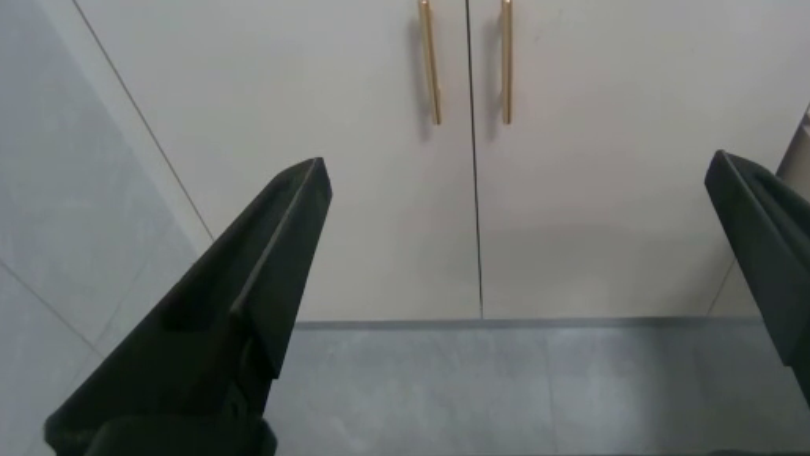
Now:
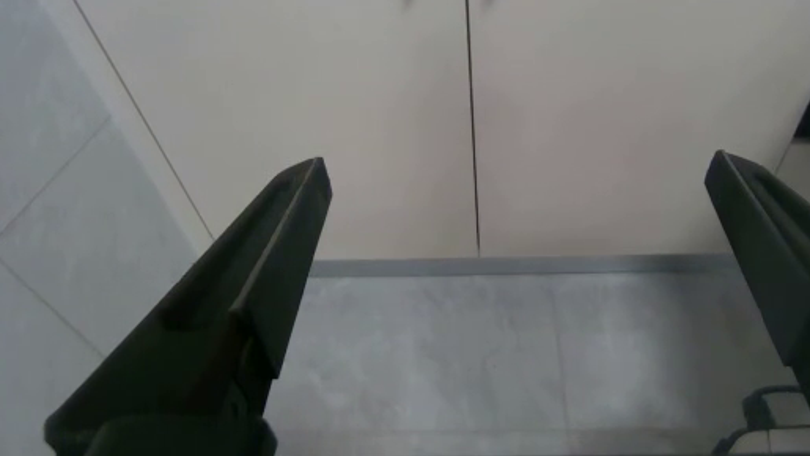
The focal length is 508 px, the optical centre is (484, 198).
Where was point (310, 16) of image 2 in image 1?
[343, 148]
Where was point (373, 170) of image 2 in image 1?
[392, 255]
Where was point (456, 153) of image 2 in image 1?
[463, 243]
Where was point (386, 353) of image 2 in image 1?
[401, 401]
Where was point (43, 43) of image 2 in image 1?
[124, 172]
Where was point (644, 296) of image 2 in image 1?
[626, 348]
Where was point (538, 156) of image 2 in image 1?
[532, 244]
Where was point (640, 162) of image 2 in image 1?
[619, 248]
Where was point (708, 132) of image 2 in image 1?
[676, 227]
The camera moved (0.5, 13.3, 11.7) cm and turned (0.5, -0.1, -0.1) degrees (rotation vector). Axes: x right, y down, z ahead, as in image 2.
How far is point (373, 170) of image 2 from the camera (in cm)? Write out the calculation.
Same point in image 1: (392, 255)
Lens distortion: small
Without the rotation = (392, 255) rotated by (-0.5, 0.1, 0.1) degrees = (393, 259)
Disparity in y = 259 - 170 = 89 px
Pixels from centre = 259 - 198 = 61 px
Depth = (focal length × move down - pixels from centre × move ahead) / disparity = (508 × 13.3 - 61 × 11.7) / 89 = (6756.4 - 713.7) / 89 = 6042.7 / 89 = 67.9 cm
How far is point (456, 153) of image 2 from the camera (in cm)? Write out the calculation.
Same point in image 1: (463, 243)
Lens distortion: small
Without the rotation = (463, 243) rotated by (-0.5, 0.1, 0.1) degrees = (464, 247)
Disparity in y = 247 - 153 = 94 px
Pixels from centre = 247 - 198 = 49 px
Depth = (focal length × move down - pixels from centre × move ahead) / disparity = (508 × 13.3 - 49 × 11.7) / 94 = (6756.4 - 573.3) / 94 = 6183.1 / 94 = 65.8 cm
